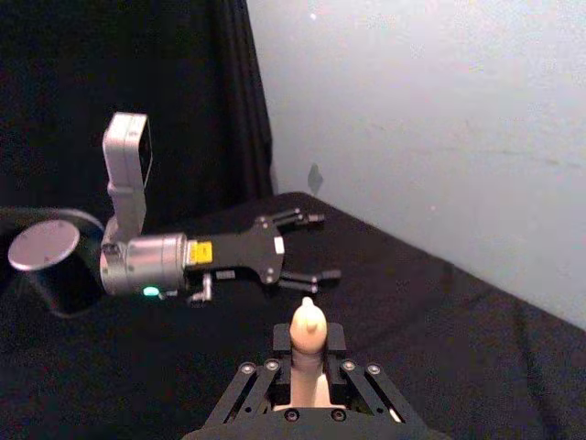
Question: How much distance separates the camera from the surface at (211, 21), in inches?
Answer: 34.0 in.

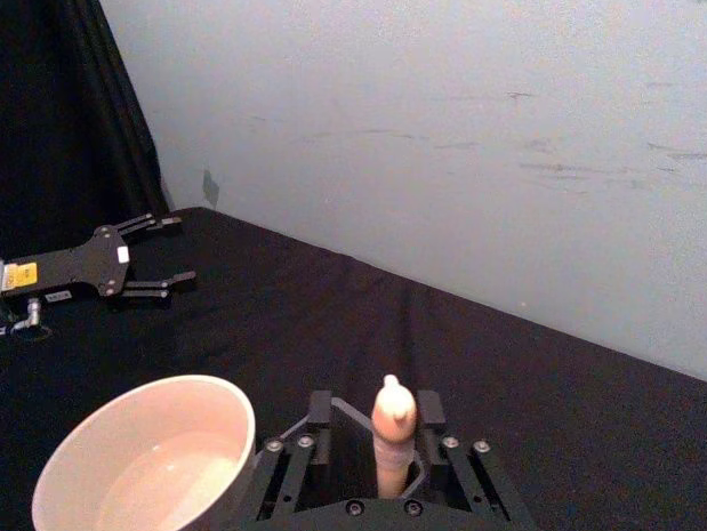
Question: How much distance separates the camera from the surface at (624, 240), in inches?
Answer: 14.3 in.

